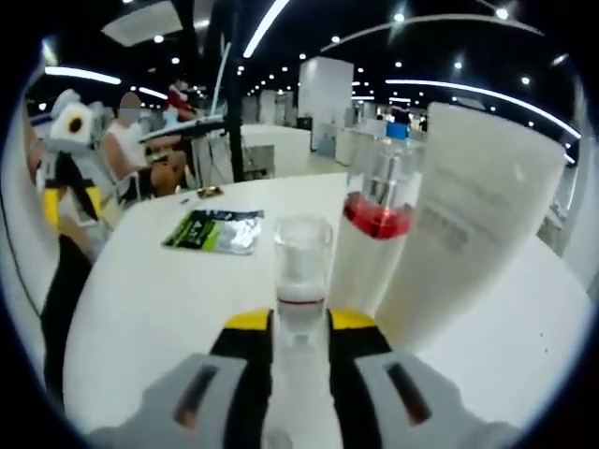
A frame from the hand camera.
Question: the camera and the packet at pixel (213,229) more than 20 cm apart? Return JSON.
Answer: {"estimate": true}

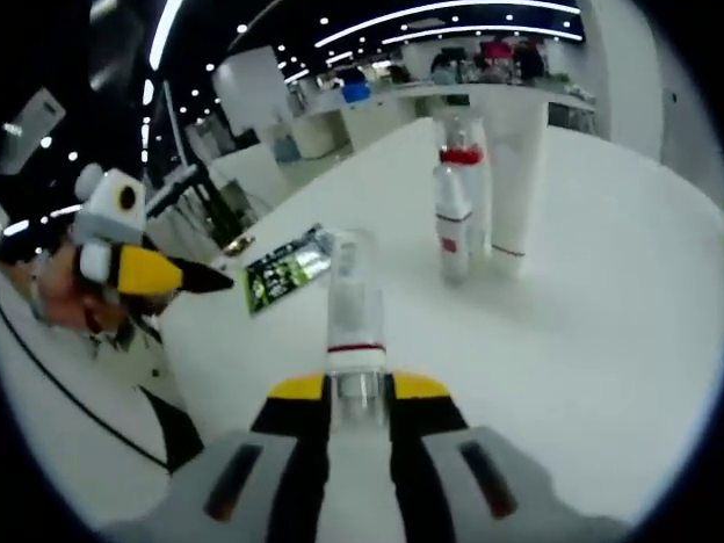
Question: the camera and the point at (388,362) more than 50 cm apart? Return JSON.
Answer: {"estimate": false}

